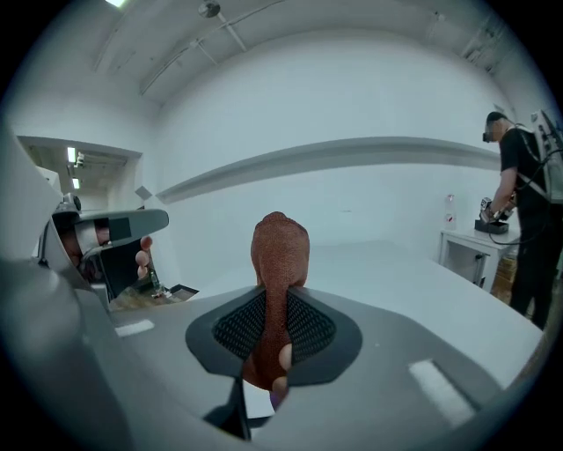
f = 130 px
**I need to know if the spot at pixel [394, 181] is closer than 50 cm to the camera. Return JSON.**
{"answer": false}

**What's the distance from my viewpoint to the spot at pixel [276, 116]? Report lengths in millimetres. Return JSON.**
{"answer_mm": 834}

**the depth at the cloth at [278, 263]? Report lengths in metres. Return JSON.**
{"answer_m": 0.105}

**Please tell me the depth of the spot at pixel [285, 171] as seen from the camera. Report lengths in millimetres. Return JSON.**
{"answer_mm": 1005}

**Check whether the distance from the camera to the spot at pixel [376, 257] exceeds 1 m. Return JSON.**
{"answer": false}

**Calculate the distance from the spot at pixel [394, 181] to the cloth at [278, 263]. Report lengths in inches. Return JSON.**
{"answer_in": 44.2}

